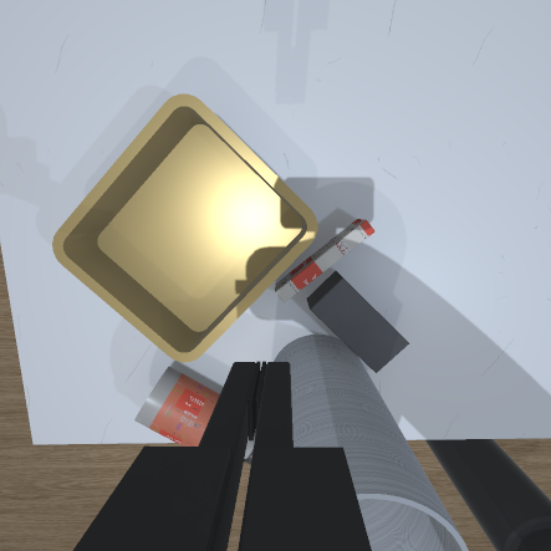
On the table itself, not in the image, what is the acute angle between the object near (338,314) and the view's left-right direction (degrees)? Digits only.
44
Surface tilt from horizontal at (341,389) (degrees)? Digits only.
89
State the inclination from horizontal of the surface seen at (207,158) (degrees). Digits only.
0
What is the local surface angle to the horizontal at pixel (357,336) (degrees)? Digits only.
0
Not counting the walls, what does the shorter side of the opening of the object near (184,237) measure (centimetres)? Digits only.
13.9
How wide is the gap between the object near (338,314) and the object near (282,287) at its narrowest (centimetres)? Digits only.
1.4
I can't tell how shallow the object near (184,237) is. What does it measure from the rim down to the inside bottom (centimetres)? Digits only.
4.8
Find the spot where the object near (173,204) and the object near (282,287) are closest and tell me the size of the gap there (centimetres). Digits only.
1.1
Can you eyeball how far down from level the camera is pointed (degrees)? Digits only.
78
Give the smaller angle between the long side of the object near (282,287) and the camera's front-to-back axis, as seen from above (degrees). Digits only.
47
